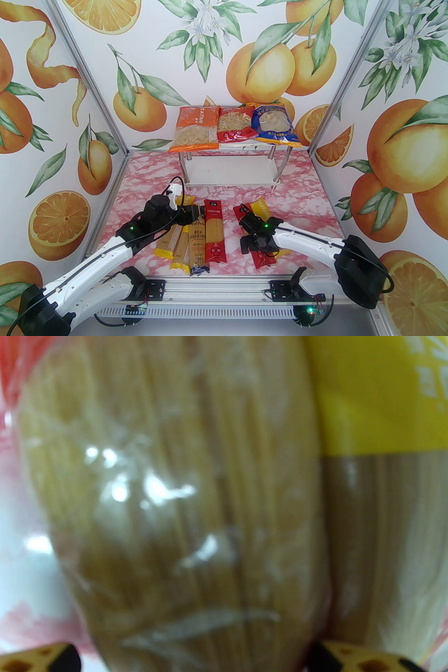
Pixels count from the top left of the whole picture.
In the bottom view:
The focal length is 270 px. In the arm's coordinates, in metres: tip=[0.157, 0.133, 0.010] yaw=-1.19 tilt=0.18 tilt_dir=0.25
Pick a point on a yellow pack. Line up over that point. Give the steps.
Yellow pack: pixel (381, 397)
Going straight down, the gripper lands at: (200, 667)
Gap right in the image ≈ 0.048 m
Gap up in the image ≈ 0.092 m
Image right, in the arm's axes = (cos(yaw), sin(yaw)) = (cos(-1.19), sin(-1.19)) = (0.372, -0.928)
Image up, in the arm's axes = (-sin(yaw), cos(yaw)) = (0.928, 0.372)
Move = gap right × image right + gap up × image up = 0.048 × (0.372, -0.928) + 0.092 × (0.928, 0.372) = (0.103, -0.010) m
Goal = tip + move = (0.157, 0.133) + (0.103, -0.010) = (0.260, 0.123) m
Distance to move = √(0.103² + (-0.010)²) = 0.103 m
Lined up before moving (within 0.02 m)? 0.103 ≥ 0.02, so no
